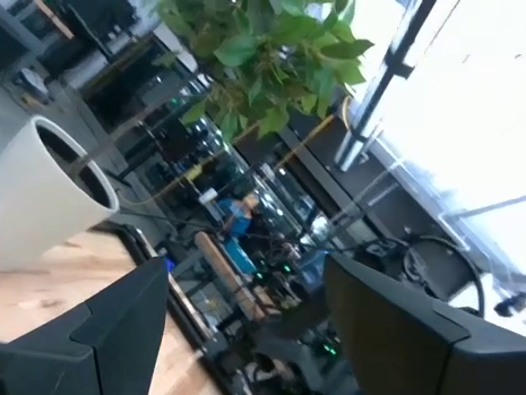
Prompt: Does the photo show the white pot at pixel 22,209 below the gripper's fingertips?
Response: No.

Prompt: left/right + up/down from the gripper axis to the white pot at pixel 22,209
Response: The sideways and vertical offset from the gripper's axis to the white pot at pixel 22,209 is 200 mm left and 71 mm down.

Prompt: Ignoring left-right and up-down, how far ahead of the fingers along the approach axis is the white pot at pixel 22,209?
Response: Along the gripper's pointing direction, the white pot at pixel 22,209 lies ahead of the fingertips by 245 mm.

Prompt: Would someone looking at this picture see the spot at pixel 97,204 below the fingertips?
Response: No.

